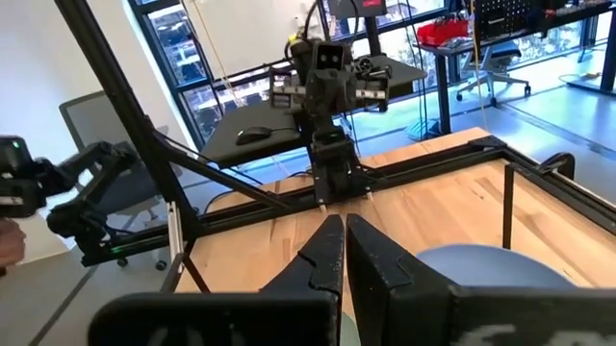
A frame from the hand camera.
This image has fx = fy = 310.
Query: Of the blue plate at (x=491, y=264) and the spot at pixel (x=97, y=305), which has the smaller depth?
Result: Should be the blue plate at (x=491, y=264).
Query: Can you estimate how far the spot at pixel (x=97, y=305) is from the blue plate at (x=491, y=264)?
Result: My estimate is 90.4 in.
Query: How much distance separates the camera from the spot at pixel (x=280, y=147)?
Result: Around 39.4 in.
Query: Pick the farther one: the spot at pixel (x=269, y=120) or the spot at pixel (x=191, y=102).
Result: The spot at pixel (x=191, y=102) sits farther back.
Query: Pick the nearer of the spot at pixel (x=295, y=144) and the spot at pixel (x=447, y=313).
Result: It's the spot at pixel (x=447, y=313).
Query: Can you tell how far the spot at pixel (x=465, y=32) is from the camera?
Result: The camera is 93.8 in from the spot at pixel (x=465, y=32).
